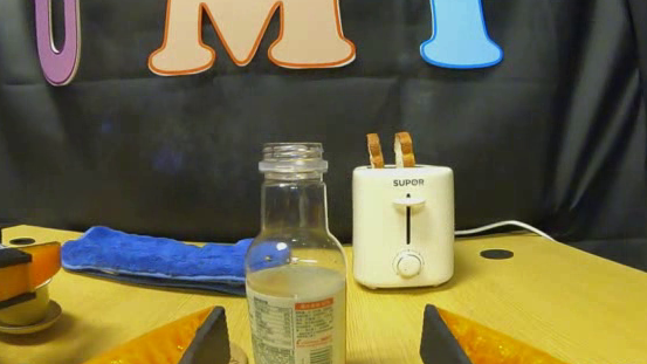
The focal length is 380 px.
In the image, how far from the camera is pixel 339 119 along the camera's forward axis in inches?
27.13

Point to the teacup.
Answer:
[19,314]

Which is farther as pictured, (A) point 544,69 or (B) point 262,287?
(A) point 544,69

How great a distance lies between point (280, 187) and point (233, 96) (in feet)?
1.663

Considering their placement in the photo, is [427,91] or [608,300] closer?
[608,300]

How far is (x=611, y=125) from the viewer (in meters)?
0.658

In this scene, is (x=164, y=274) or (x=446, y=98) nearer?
(x=164, y=274)

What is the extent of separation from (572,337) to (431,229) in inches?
9.43

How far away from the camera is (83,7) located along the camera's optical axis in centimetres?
59.5

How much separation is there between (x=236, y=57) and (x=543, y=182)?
69.6 cm

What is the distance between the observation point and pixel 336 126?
2.268ft

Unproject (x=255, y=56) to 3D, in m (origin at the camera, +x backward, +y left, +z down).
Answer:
(-0.661, 0.130, -0.267)

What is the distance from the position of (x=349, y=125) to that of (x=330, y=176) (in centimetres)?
11.4

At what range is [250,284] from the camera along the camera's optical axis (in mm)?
222

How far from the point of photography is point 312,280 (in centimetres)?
21.4

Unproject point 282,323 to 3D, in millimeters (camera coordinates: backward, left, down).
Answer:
(-214, 25, 99)

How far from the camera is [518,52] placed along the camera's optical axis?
0.665 m

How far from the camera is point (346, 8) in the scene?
65.0 cm
